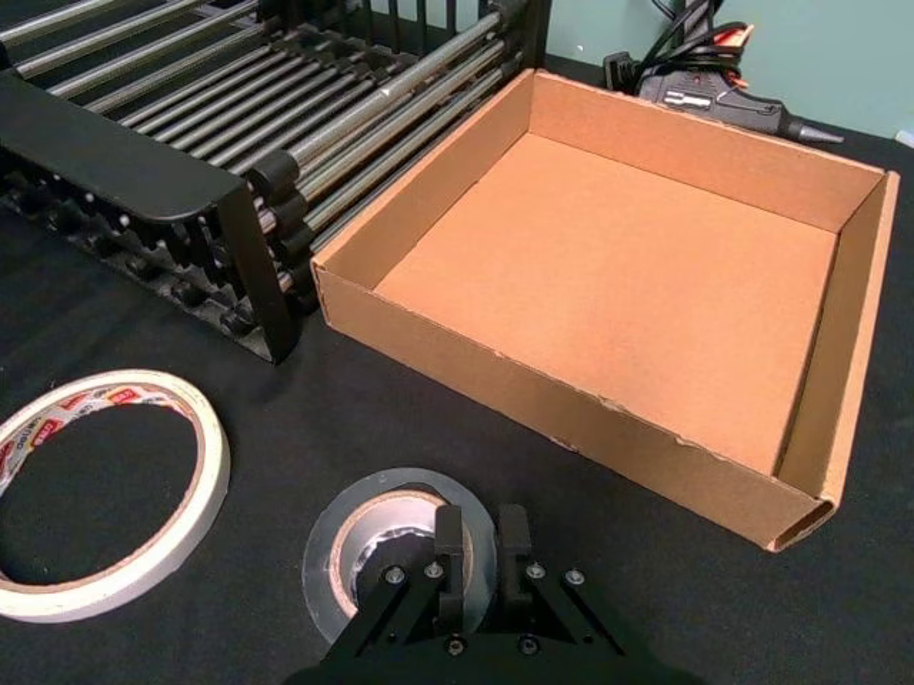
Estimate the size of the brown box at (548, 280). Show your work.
Physical size ≈ 20.2 cm
Edges: (351, 224), (864, 370)
Size in pixels = √((864 - 351)² + (370 - 224)²) = 533 px
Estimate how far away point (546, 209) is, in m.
0.31
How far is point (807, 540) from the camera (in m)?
0.20
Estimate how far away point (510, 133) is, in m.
0.34
